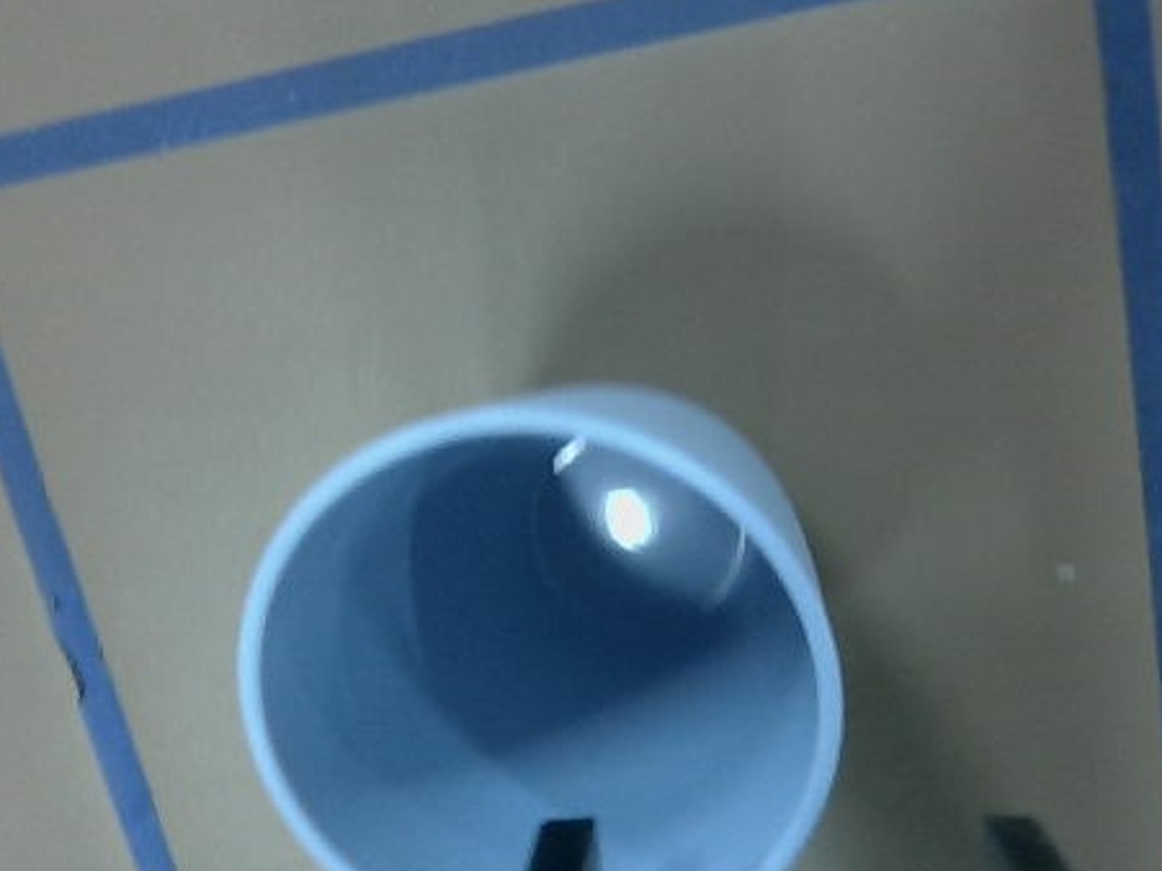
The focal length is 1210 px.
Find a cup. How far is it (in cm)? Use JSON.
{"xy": [539, 609], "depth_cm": 24.7}
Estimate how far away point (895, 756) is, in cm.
25.9
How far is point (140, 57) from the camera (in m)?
0.229
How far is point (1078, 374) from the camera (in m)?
0.233
